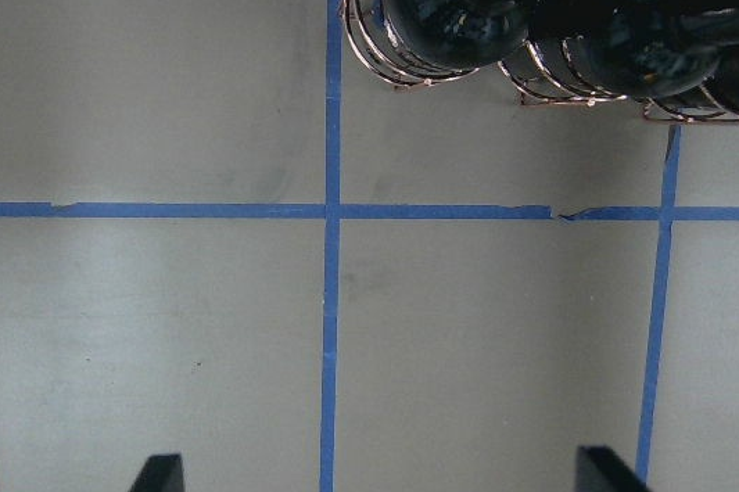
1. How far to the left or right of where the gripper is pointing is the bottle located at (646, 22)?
0.118 m right
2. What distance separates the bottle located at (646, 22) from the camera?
0.262 m
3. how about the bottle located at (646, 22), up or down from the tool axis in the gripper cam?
up
